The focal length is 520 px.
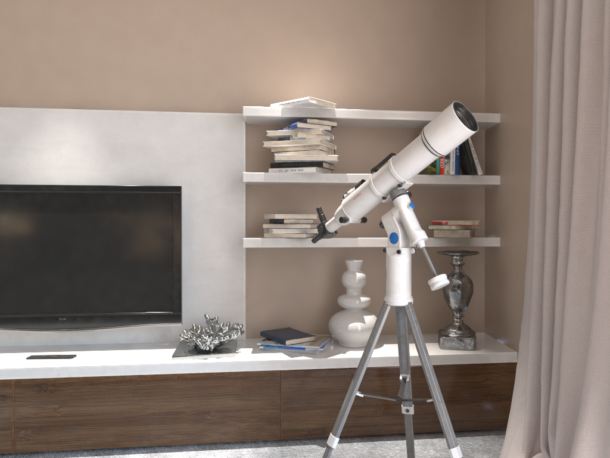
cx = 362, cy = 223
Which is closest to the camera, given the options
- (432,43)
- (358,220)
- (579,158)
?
(579,158)

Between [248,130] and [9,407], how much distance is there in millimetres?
1681

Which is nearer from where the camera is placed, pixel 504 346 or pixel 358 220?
pixel 358 220

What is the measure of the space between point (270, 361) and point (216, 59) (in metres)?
1.60

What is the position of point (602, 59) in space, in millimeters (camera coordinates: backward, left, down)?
(-1634, -749, -512)

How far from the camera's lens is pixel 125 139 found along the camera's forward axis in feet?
8.86

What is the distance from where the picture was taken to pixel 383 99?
9.56 feet

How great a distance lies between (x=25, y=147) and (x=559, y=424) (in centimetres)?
272

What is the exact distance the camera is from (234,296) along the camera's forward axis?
2.78 metres

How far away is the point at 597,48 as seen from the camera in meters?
1.64

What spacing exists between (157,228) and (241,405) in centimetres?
95

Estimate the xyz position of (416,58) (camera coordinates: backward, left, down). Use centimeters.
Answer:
(-294, -30, -93)

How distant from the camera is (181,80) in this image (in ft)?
9.11

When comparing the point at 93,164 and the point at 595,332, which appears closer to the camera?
the point at 595,332

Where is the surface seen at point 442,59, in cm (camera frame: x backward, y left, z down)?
(-295, -45, -93)

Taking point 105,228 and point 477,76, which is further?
point 477,76

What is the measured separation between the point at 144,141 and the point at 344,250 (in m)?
1.19

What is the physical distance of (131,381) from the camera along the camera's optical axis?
2.32 m

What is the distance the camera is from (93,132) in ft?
8.80

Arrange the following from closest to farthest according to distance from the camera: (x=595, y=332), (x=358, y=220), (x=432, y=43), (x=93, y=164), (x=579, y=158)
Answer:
(x=595, y=332), (x=579, y=158), (x=358, y=220), (x=93, y=164), (x=432, y=43)

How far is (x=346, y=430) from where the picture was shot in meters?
2.45

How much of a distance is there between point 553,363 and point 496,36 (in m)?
1.82

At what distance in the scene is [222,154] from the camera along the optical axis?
9.06ft
